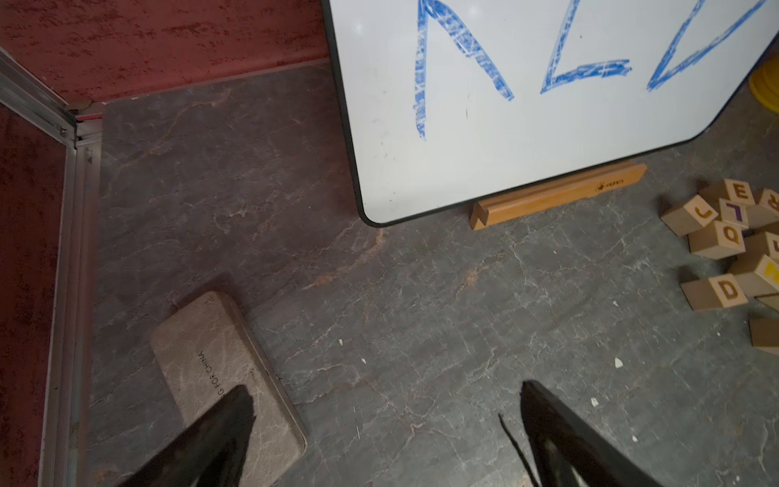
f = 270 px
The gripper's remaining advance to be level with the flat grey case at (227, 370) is 0.100 m.
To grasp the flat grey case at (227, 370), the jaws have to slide left.
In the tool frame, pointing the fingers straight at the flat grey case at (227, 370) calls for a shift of 0.136 m left and 0.110 m down.
